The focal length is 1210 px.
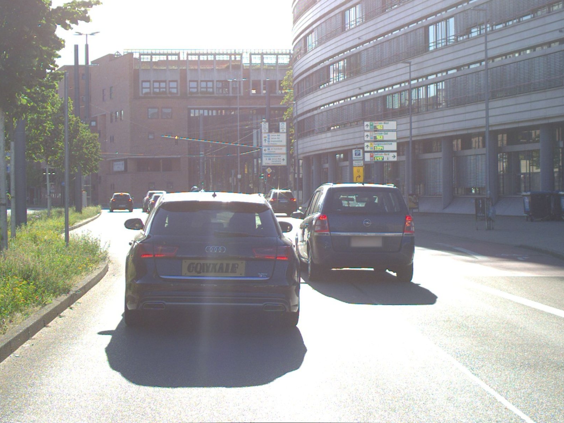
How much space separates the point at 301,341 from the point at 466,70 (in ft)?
172

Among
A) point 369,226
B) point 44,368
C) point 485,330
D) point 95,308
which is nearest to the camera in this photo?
point 44,368

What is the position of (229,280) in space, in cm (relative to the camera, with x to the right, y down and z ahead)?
(-51, 66, 1163)

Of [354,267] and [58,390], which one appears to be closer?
[58,390]

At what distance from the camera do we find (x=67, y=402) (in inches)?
346

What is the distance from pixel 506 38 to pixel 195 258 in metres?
48.6

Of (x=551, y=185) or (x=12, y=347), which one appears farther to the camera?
(x=551, y=185)

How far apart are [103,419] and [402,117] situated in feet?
218

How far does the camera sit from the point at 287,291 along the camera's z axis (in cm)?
1148

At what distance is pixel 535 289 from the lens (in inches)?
778

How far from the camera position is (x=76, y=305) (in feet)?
48.4

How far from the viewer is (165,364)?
1079 centimetres

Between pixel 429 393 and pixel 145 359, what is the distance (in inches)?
113

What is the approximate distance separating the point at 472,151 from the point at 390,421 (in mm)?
57866

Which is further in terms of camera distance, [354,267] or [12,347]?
[354,267]

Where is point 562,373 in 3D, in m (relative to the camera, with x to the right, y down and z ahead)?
(2.42, 1.39, 10.47)

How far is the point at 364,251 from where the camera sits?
62.1 ft

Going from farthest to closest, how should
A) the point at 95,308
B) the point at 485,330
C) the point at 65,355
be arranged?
the point at 95,308 → the point at 485,330 → the point at 65,355

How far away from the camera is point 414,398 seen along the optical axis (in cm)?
915

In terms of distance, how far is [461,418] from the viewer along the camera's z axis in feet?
27.9

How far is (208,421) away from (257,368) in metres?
2.45

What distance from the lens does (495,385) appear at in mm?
9849

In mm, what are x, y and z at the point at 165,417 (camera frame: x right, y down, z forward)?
(-793, 1399, 8234)
